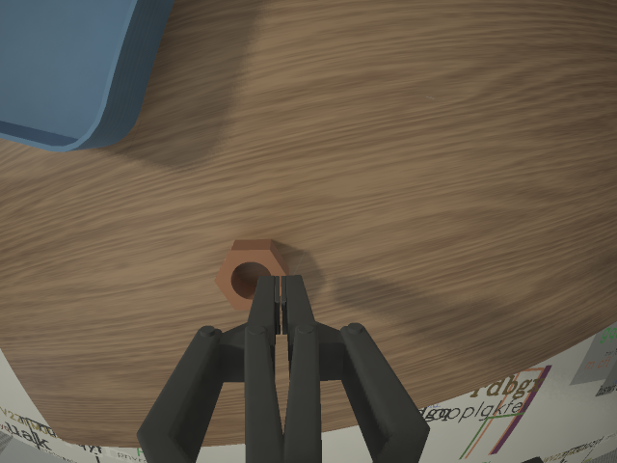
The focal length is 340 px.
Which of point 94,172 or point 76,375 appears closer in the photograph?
point 94,172

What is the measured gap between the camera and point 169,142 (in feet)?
0.52

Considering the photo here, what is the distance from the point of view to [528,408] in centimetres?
23.8

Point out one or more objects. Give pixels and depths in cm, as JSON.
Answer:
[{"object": "nut", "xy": [240, 255], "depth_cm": 16.0}]

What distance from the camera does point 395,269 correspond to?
0.19 metres

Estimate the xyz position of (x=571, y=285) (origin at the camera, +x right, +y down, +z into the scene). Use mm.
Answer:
(197, 39, 204)

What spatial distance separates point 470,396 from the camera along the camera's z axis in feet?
0.73

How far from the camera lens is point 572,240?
194mm

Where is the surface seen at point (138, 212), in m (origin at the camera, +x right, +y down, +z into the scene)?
(-0.090, -0.010, 0.167)

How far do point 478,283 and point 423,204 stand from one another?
0.07 metres

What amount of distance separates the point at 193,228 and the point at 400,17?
0.507ft

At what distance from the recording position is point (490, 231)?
7.30 inches

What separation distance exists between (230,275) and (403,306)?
3.98 inches

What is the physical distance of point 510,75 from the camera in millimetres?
161

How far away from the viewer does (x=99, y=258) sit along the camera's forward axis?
0.17 metres

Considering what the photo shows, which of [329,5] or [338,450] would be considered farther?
[338,450]

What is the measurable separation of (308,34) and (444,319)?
180mm

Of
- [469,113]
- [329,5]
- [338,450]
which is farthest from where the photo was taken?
[338,450]
